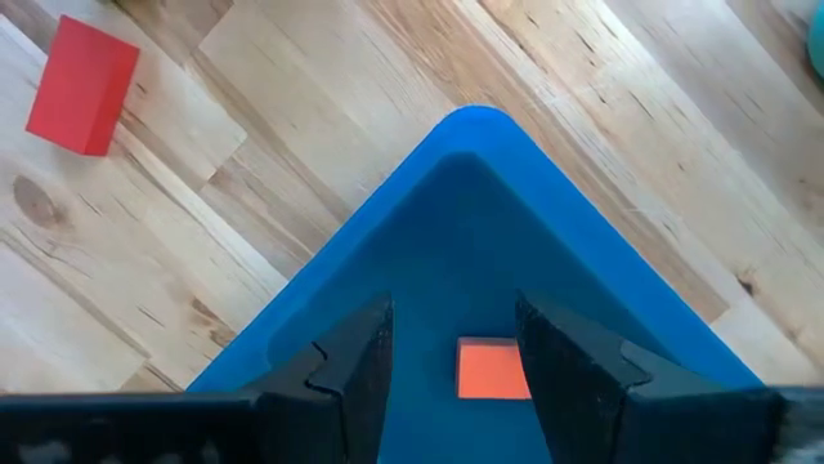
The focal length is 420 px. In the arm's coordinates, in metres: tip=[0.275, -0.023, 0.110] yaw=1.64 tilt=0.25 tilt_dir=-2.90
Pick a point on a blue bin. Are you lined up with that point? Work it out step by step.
Blue bin: at (477, 232)
Going straight down, the gripper lands at: (450, 240)
Offset right in the image ≈ 0.015 m
Offset up in the image ≈ 0.004 m
Image right, in the arm's axes = (cos(yaw), sin(yaw)) = (cos(1.64), sin(1.64)) = (-0.069, 0.998)
Image up, in the arm's axes = (-sin(yaw), cos(yaw)) = (-0.998, -0.069)
Move = offset right * image right + offset up * image up = 0.015 * (-0.069, 0.998) + 0.004 * (-0.998, -0.069) = (-0.005, 0.015) m
Goal = tip + move = (0.275, -0.023) + (-0.005, 0.015) = (0.270, -0.008) m
Length of the move = sqrt((-0.005)^2 + 0.015^2) = 0.016 m
Lined up (within 0.02 m)? 0.016 < 0.02, so yes
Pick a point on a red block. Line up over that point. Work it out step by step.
Red block: at (84, 85)
Going straight down, the gripper lands at: (450, 240)
Offset right in the image ≈ -0.182 m
Offset up in the image ≈ 0.080 m
Image right, in the arm's axes = (cos(yaw), sin(yaw)) = (cos(1.64), sin(1.64)) = (-0.069, 0.998)
Image up, in the arm's axes = (-sin(yaw), cos(yaw)) = (-0.998, -0.069)
Move = offset right * image right + offset up * image up = -0.182 * (-0.069, 0.998) + 0.080 * (-0.998, -0.069) = (-0.067, -0.187) m
Goal = tip + move = (0.275, -0.023) + (-0.067, -0.187) = (0.208, -0.210) m
Length of the move = sqrt((-0.067)^2 + (-0.187)^2) = 0.199 m
Lined up before the move (within 0.02 m)? 0.199 >= 0.02, so no
